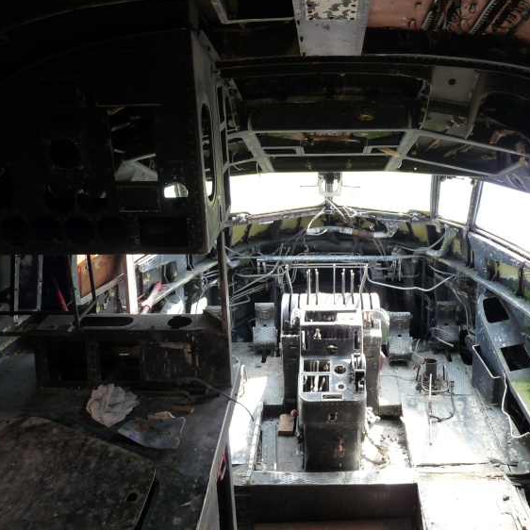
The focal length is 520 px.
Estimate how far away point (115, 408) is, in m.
3.52
